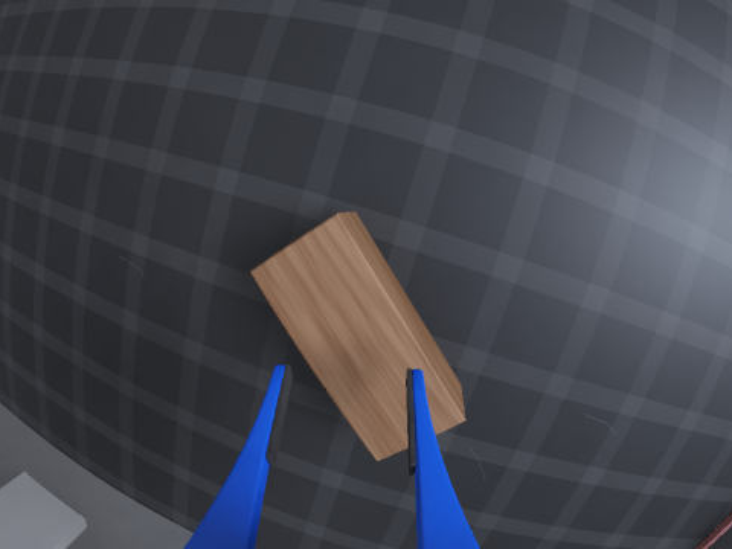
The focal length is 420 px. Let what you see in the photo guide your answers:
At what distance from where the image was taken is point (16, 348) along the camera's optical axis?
0.23 meters

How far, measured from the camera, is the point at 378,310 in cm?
14.4

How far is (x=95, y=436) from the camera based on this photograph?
0.748 ft

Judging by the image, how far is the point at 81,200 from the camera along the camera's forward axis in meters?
0.20

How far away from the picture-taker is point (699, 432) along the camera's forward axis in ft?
0.54

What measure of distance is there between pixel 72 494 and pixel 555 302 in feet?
5.84

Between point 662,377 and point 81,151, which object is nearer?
point 662,377

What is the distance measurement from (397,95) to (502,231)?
7.3cm

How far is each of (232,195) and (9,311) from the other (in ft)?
0.71

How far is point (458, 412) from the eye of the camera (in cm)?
14.6

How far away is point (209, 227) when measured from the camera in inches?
7.38

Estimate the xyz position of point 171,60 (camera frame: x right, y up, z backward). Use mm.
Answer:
(-101, 109, -177)

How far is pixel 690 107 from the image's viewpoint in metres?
0.14

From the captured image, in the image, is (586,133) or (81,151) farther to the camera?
(81,151)

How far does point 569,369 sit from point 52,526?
1808 mm

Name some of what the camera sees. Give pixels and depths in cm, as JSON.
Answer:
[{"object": "block", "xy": [359, 331], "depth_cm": 14.7}]

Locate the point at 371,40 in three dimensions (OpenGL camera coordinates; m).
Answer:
(0.001, 0.102, -0.161)
